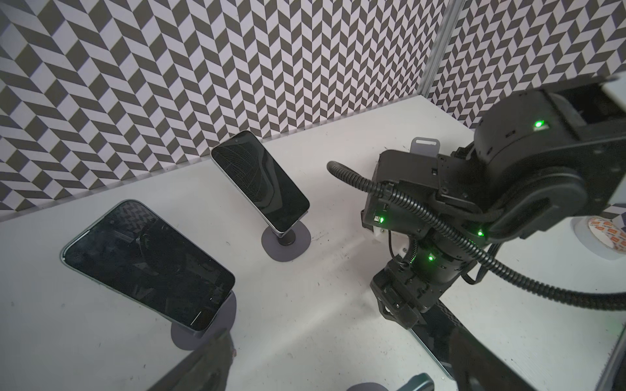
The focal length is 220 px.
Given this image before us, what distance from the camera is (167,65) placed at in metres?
0.378

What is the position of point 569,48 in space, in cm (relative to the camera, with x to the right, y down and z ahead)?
(53.0, -36.2, 50.6)

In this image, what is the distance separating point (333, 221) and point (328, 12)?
0.420 meters

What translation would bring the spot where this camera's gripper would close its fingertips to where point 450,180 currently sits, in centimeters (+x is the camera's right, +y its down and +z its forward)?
(9.2, -7.7, 8.5)

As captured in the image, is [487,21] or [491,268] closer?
[491,268]

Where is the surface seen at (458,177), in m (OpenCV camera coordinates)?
(0.100, -0.029, 0.182)

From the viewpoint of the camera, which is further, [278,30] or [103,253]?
[278,30]

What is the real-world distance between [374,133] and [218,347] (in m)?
0.613

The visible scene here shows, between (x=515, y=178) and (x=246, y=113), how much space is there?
1.735 feet

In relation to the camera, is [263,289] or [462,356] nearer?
[462,356]

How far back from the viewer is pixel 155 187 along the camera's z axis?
0.432 meters

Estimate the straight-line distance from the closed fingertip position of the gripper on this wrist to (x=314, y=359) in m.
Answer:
0.249

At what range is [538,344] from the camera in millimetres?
344

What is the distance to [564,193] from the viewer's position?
0.131 m

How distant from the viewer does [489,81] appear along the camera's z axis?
65.4 centimetres

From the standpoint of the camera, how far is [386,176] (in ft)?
0.584

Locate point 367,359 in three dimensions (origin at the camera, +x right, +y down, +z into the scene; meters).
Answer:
(0.041, 0.190, 0.307)

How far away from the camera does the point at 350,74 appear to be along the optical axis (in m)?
0.604

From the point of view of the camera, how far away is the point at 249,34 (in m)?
0.417

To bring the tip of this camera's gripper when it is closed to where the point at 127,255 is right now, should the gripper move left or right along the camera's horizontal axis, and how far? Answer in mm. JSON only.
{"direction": "left", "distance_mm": 202}

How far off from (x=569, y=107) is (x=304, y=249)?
347mm

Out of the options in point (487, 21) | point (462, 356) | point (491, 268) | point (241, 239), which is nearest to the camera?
point (462, 356)

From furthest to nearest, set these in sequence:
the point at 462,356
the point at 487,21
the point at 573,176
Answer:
the point at 487,21 → the point at 573,176 → the point at 462,356

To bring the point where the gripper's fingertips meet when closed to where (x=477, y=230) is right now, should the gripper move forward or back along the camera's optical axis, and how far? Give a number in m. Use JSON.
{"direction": "forward", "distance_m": 0.080}

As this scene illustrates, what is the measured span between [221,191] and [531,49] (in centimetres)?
81.4

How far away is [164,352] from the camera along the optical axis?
0.944 ft

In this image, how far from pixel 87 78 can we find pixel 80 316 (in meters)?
0.328
